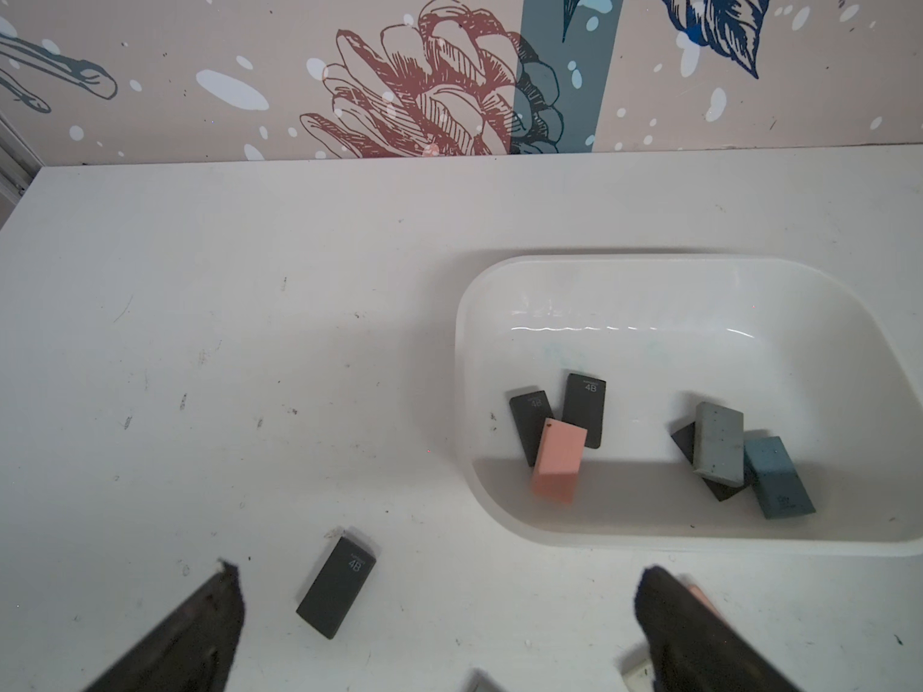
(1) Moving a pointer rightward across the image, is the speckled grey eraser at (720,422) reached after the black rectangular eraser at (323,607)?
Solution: yes
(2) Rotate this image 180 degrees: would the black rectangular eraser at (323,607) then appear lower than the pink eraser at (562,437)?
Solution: no
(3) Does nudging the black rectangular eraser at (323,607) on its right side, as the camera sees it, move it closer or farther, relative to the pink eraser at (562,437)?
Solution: farther
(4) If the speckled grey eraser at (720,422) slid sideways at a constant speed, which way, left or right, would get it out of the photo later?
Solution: left
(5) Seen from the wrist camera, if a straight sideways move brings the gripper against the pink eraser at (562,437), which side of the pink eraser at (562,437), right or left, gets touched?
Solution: left
